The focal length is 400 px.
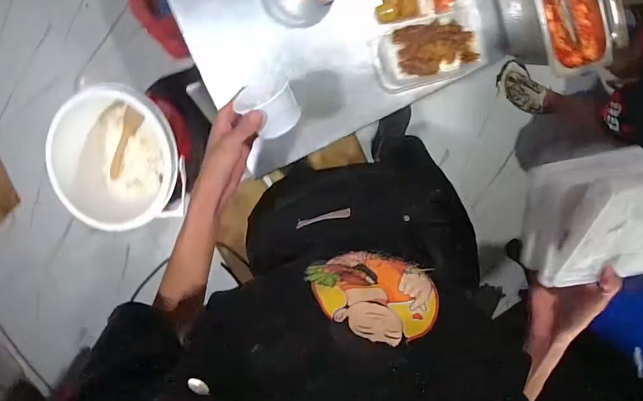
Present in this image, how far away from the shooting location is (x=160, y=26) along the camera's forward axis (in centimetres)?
104.6

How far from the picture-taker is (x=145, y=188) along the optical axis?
0.822 metres

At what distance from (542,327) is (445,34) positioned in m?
0.457

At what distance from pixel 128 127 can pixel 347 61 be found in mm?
515

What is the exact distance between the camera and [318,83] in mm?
614

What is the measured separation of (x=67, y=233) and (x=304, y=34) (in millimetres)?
1319

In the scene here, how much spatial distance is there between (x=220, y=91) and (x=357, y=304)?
42.3 cm

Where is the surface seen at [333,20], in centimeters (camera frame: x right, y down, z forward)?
(2.0, -28.8, 58.8)

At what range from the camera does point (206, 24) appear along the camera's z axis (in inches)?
22.38

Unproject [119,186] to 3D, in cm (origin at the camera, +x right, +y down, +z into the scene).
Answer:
(-43.6, -1.7, 78.2)

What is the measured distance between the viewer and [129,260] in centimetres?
140.4

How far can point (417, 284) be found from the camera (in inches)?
13.58

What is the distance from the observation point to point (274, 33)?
1.918 feet

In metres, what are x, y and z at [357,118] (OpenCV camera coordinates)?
(0.059, -0.133, 0.637)

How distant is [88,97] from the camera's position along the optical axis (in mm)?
640

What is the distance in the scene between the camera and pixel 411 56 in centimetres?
58.2
